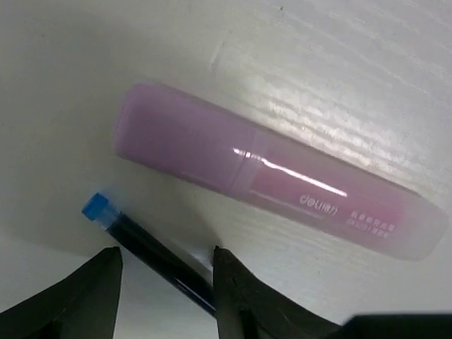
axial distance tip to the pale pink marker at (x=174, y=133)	8 millimeters.
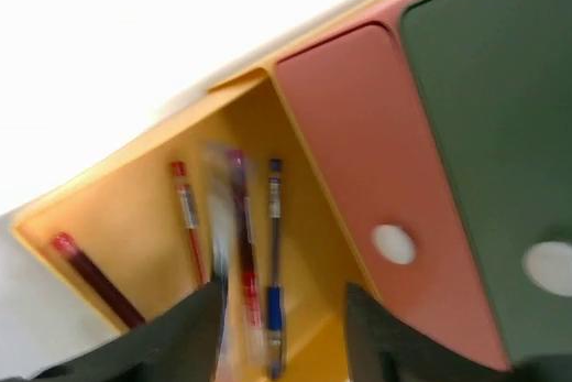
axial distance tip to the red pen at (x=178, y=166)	109 millimeters.
